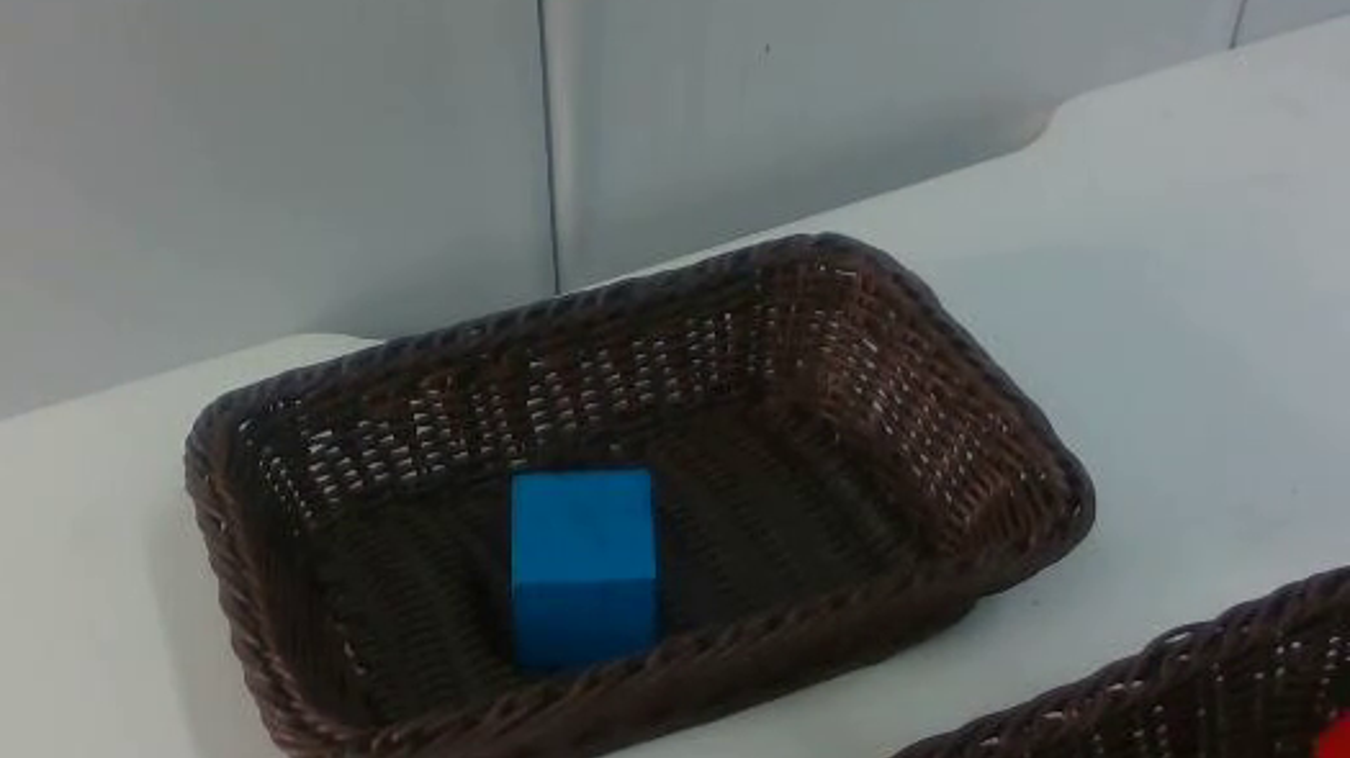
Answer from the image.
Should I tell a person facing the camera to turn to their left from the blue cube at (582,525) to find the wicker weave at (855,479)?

yes

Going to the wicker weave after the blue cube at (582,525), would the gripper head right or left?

right

